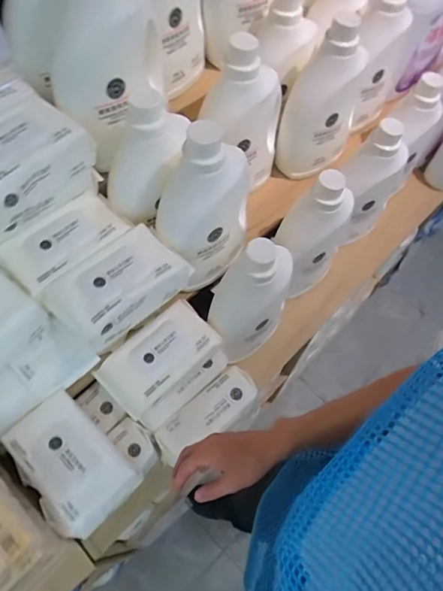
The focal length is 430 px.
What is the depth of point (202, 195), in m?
0.643
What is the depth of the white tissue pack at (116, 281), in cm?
63.7
